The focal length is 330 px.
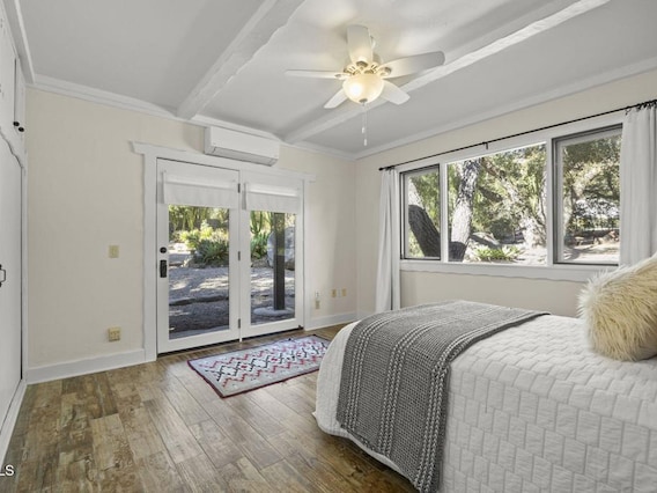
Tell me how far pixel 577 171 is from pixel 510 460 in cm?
279

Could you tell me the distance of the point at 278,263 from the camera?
4266 mm

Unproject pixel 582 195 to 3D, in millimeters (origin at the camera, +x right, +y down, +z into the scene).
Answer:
(2284, -462, 2943)

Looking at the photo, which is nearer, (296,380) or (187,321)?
(296,380)

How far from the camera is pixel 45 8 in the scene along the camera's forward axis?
6.64 feet

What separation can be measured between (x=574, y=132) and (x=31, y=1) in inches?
159

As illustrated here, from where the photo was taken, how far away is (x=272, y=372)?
295 centimetres

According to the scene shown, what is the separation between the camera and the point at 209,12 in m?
2.03

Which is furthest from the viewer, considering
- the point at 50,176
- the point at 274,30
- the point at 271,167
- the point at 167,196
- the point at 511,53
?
the point at 271,167

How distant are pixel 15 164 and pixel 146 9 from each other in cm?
145

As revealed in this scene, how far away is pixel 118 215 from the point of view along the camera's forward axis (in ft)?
10.3

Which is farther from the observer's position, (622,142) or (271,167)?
(271,167)

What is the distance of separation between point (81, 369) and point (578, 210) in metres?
4.64

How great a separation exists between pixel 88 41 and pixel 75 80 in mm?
716

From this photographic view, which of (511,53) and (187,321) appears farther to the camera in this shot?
(187,321)

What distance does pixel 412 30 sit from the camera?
85.5 inches

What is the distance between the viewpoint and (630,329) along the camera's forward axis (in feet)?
4.06

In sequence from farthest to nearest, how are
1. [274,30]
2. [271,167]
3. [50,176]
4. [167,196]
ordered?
[271,167] > [167,196] > [50,176] > [274,30]

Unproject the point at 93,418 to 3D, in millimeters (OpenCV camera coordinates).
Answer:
(-1534, 1121, 2189)

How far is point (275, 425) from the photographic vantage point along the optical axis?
6.86 feet

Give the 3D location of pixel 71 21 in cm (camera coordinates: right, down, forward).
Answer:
(-163, -143, 214)

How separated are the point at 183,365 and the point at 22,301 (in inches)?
53.1

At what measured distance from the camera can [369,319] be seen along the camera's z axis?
1.97 m
